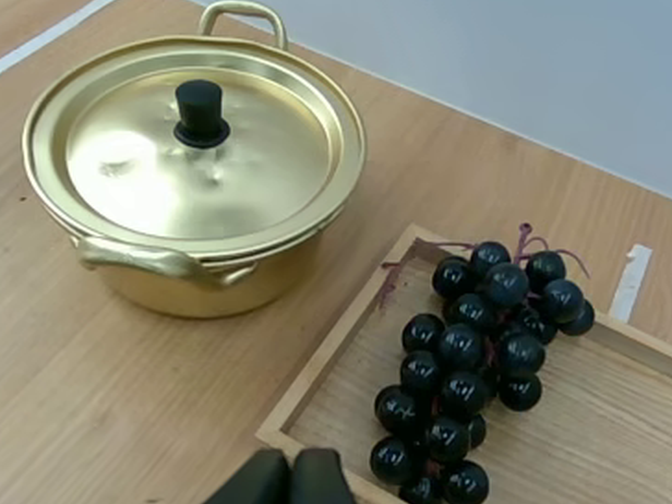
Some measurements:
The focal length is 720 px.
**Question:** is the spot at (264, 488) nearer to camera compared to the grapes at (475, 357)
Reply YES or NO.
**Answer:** YES

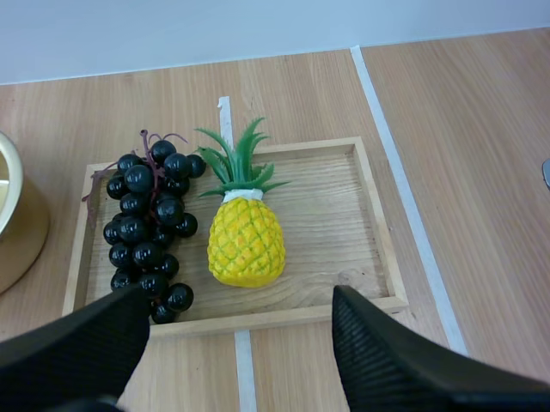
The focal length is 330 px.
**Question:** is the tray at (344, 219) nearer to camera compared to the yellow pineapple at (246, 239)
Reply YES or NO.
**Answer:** NO

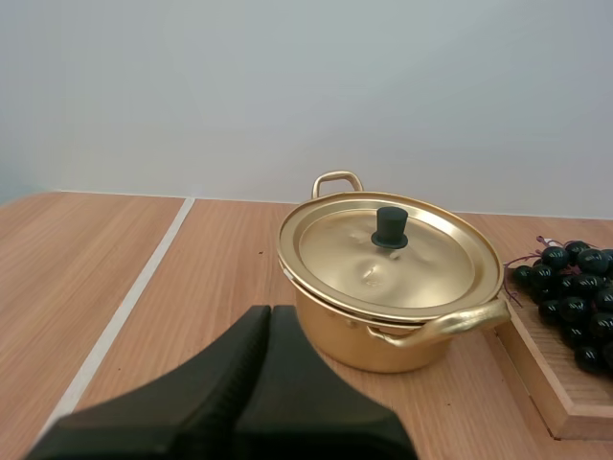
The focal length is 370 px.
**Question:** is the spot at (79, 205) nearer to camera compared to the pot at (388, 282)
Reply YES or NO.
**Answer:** NO

